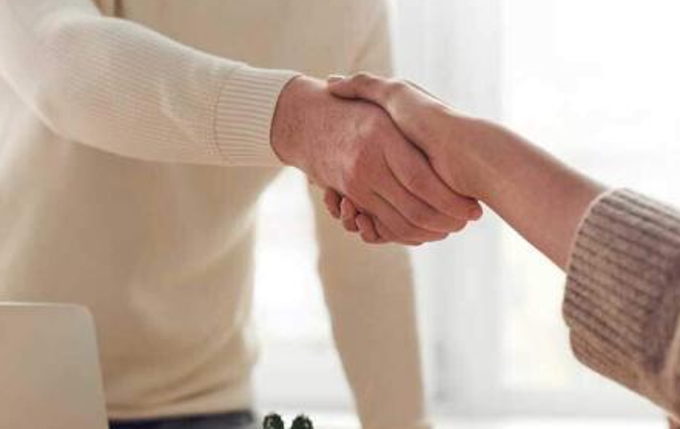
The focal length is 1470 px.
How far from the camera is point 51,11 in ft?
5.88

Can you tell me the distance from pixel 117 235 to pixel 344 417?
1.24 m

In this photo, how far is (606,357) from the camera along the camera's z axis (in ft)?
3.13

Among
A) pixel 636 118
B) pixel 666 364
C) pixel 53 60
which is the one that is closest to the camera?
pixel 666 364

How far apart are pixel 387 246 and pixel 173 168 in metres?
0.33

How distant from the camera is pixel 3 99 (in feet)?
6.82

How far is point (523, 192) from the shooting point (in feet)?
4.09

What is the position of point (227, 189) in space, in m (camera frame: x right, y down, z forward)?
(-0.16, -0.04, 2.05)

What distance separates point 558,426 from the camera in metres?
3.07

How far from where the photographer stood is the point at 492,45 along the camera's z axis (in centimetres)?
309

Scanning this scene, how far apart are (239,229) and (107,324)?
0.24 metres

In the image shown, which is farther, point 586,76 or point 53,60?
point 586,76

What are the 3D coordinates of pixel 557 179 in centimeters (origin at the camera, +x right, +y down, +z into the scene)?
(18, -3, 122)

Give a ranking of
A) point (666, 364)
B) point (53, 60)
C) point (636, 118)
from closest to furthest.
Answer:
point (666, 364)
point (53, 60)
point (636, 118)

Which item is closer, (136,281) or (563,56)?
(136,281)

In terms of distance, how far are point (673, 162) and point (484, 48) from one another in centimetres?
46

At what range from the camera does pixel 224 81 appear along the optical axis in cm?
162

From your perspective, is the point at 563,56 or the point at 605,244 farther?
the point at 563,56

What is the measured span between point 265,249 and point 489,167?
6.05 ft

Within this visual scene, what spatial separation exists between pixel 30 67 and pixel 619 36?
155 centimetres

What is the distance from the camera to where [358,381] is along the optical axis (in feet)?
6.87

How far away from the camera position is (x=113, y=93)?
168cm

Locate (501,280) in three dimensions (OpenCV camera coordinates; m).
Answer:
(0.34, 0.14, 3.12)
